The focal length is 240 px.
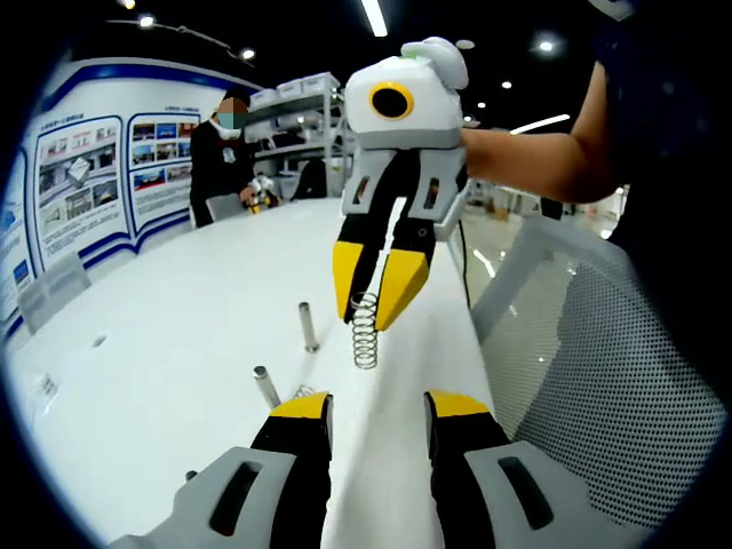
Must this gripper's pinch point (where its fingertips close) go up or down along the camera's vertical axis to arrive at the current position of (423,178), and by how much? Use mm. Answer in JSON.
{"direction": "up", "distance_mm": 125}

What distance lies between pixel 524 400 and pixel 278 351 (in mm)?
274

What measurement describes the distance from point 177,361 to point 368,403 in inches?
9.54

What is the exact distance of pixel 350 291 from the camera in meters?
0.14

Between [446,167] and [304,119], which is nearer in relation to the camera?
[446,167]

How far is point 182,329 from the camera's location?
0.28m

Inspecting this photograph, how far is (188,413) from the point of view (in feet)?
0.52

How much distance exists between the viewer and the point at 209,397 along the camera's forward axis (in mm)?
183

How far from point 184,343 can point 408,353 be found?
0.30m

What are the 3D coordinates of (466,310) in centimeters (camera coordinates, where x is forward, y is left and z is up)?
(32.9, -13.4, -4.3)

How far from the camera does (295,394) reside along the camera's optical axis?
203 mm

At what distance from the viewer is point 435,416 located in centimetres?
8.0

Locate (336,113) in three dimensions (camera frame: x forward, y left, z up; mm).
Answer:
(2446, 446, 2054)

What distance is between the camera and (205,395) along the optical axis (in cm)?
18.4

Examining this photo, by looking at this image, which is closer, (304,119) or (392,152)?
(392,152)

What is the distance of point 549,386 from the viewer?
6.72 inches

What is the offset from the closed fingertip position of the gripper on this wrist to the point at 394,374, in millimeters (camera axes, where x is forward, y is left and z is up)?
(113, -17, -35)

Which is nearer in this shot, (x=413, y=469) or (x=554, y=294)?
(x=413, y=469)

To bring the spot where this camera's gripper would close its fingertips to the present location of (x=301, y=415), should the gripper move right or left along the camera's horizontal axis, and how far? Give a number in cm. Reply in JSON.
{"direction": "left", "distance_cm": 3.1}

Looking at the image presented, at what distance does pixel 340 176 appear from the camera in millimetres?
2216

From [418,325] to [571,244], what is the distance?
0.21 metres

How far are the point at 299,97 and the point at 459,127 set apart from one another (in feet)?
8.04

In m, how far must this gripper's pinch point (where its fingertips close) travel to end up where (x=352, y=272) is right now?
0.07

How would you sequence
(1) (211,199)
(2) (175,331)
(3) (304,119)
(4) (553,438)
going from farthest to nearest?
(3) (304,119), (1) (211,199), (2) (175,331), (4) (553,438)

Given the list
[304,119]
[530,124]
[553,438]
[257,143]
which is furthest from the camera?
[530,124]

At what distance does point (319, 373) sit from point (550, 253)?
29.4 cm

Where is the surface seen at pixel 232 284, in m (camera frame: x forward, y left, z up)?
(0.416, 0.273, -0.006)
